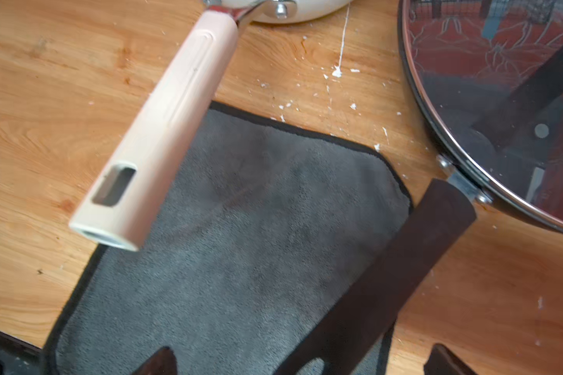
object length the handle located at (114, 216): 17.1 centimeters
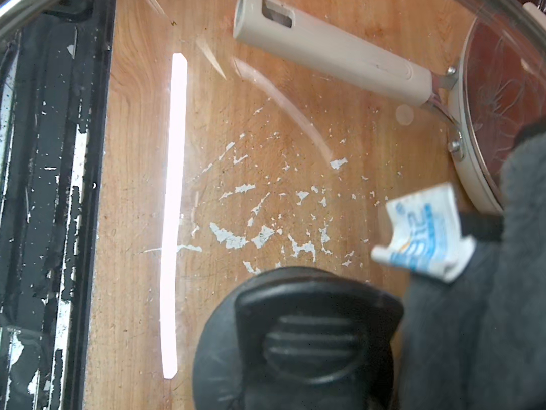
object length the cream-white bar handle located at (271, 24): 17.3 centimeters
